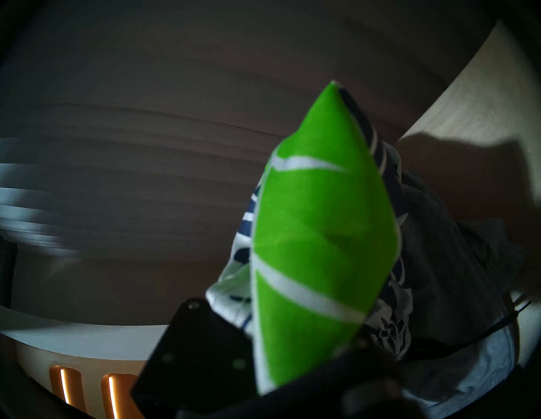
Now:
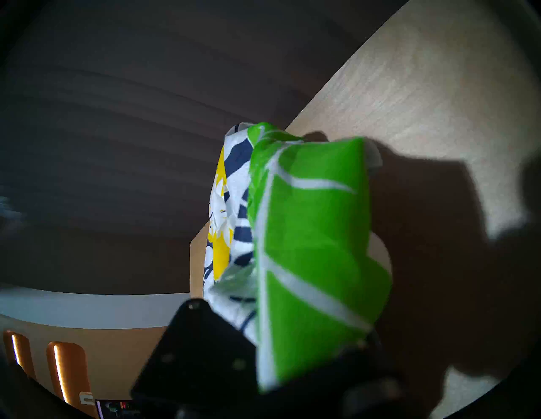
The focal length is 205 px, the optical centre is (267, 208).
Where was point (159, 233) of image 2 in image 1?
[211, 259]
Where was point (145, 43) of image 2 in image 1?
[195, 77]
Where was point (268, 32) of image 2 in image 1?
[313, 51]
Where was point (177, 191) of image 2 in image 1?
[229, 217]
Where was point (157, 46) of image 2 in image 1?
[207, 79]
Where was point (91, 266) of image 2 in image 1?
[147, 297]
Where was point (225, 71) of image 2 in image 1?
[274, 96]
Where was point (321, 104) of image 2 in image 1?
[437, 117]
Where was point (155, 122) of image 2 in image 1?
[208, 154]
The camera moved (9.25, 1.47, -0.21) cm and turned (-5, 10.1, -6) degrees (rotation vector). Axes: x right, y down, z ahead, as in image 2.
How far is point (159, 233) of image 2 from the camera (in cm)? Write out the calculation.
Same point in image 1: (211, 259)
Lens distortion: small
With the camera's turn undone = (211, 259) rotated by (5, -10.1, 6) degrees = (167, 235)
Disparity in x = 167 − 159 = 8 px, too small to triangulate
Depth ≈ 184.4 cm
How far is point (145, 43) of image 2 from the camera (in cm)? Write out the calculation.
Same point in image 1: (195, 77)
Lens distortion: too large to triangulate
Depth ≈ 52.1 cm
